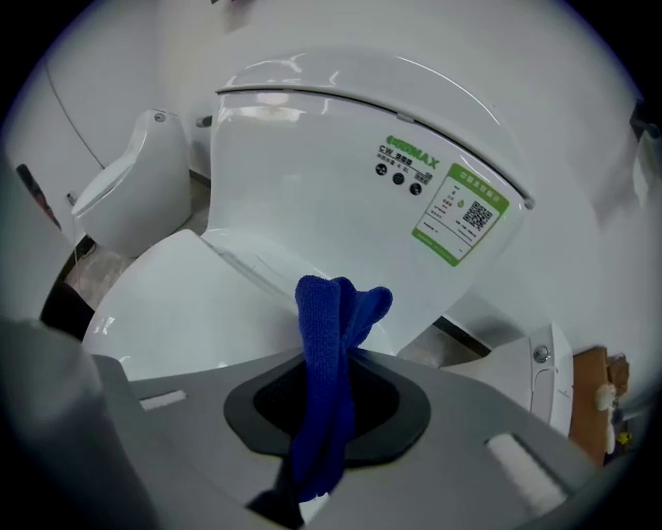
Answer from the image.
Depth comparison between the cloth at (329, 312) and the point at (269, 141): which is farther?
point at (269, 141)
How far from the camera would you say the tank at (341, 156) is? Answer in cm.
11.6
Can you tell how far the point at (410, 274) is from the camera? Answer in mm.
146
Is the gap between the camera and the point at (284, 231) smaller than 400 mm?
yes
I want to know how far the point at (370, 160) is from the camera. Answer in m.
0.109
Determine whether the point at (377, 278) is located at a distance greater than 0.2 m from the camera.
no
